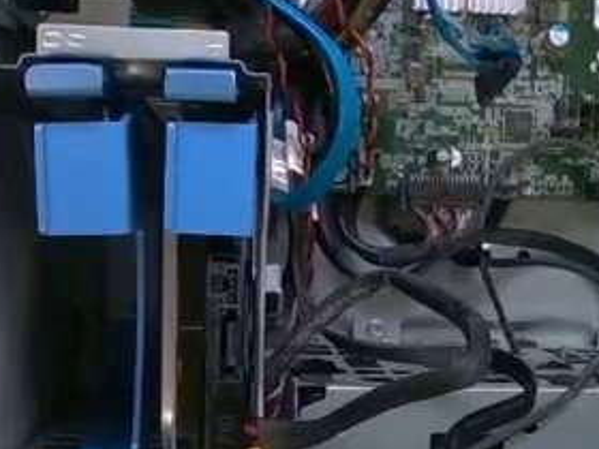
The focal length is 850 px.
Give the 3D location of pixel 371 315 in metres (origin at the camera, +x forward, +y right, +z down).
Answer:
(0.351, 0.030, 0.038)

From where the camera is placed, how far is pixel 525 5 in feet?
1.13

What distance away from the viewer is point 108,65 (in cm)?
19.9

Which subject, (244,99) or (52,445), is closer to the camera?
(244,99)

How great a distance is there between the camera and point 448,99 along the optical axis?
0.34 m

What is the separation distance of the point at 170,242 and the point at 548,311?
0.21 metres

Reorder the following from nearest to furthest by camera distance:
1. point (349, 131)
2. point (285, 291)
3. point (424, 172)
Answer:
point (349, 131)
point (285, 291)
point (424, 172)

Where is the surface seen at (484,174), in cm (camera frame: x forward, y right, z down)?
(34.7, 7.4, -2.0)

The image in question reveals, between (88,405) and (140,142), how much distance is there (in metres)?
0.14

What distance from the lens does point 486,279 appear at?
0.34 m

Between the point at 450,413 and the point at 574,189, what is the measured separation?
0.426 feet

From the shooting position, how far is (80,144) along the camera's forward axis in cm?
19.7

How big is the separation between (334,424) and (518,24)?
20.6cm

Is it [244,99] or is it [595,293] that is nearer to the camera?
[244,99]

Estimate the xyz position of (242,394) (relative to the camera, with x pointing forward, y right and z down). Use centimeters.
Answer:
(20.6, -1.4, 4.2)

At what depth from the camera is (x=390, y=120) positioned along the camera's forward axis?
1.122ft

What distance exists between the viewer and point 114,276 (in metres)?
0.34

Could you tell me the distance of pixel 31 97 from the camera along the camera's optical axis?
7.72 inches

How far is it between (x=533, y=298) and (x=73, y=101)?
231mm

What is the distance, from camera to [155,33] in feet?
0.65

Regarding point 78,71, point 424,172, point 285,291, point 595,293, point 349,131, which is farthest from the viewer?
point 595,293

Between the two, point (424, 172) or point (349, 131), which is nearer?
point (349, 131)

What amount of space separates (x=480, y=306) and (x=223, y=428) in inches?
7.12
